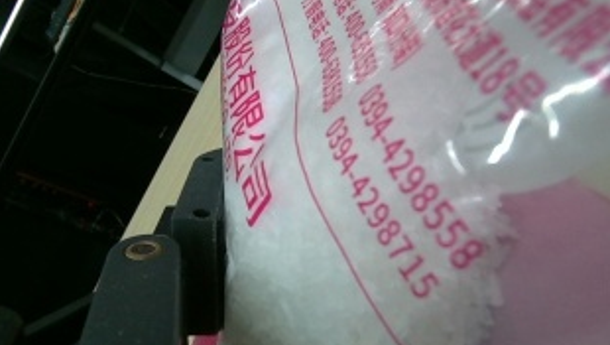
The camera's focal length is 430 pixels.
nearer the camera? point (34,121) or point (520,241)
Use a full sentence.
Of point (34,121) and point (520,241), the camera is closer to point (520,241).
Which is further into the scene, point (215,211) or point (28,34)? Use a full sentence.
Between point (215,211) and point (28,34), the one lying at greater depth is point (28,34).
How far back from the lens is point (117,40)? Use a full sentence.
The distance from the camera to point (117,40) comes out to 143 cm.
Is the separation between point (36,24) and the camera under 300 cm?
Yes
Camera distance of point (189,26)? Use a full sentence.
In this image, the depth of point (189,26) is roughly 157 cm.
Find the distance between point (36,24) and point (28,34). Use a full sentence.
Going straight from point (36,24) to point (28,34) covers 5 cm.
